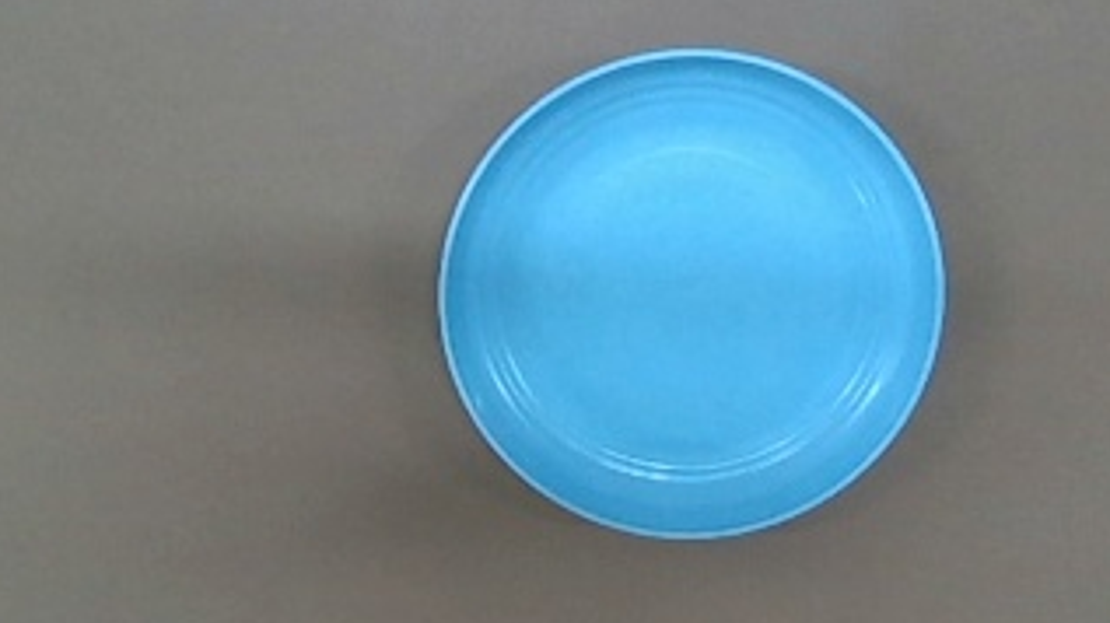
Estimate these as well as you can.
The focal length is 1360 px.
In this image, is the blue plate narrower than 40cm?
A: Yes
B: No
A

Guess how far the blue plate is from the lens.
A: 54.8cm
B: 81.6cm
A

